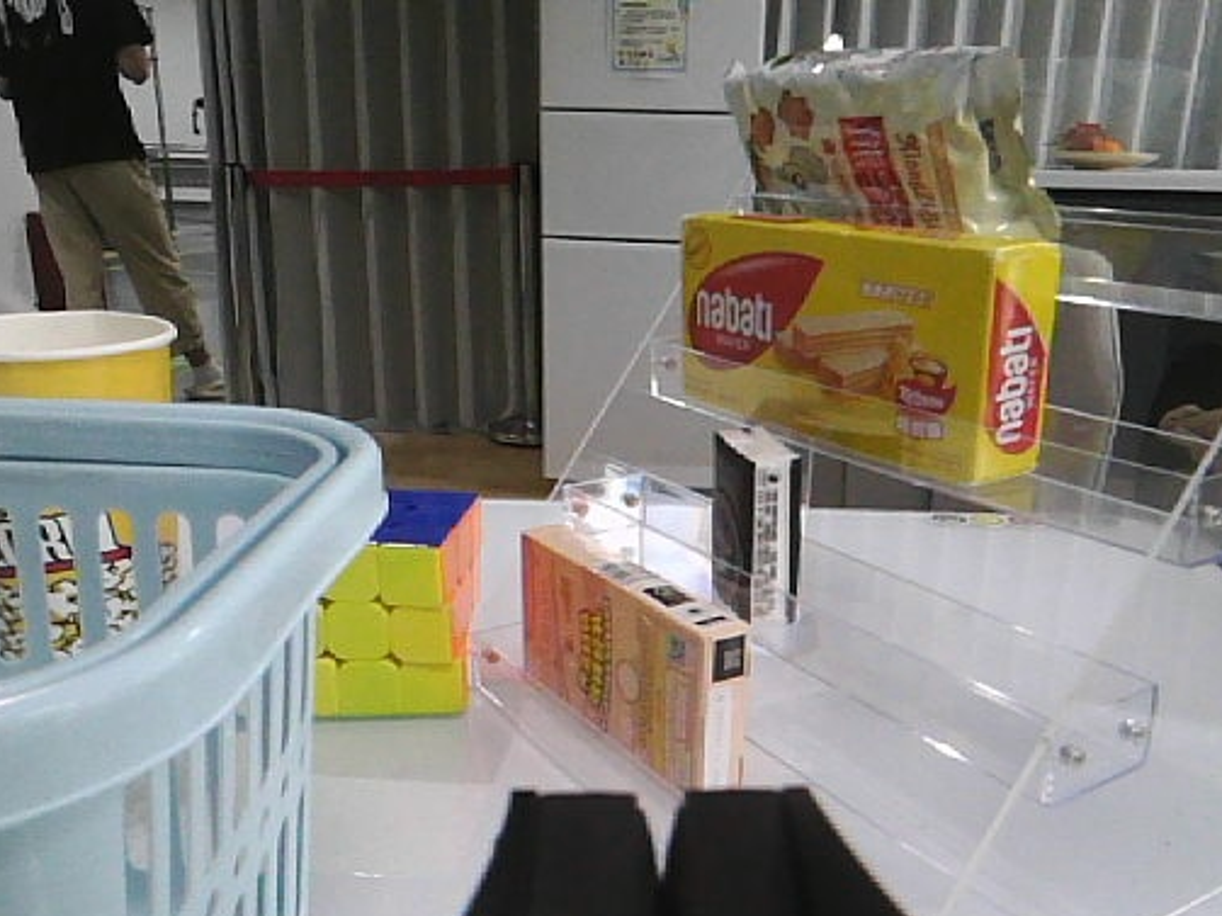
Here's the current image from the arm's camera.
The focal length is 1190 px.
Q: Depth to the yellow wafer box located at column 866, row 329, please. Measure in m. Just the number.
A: 0.491
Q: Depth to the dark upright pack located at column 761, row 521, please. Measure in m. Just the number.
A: 0.492
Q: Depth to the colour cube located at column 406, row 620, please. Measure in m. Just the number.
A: 0.563
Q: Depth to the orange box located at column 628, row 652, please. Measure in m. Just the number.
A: 0.519
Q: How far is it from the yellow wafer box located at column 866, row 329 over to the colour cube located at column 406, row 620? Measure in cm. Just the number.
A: 24.8
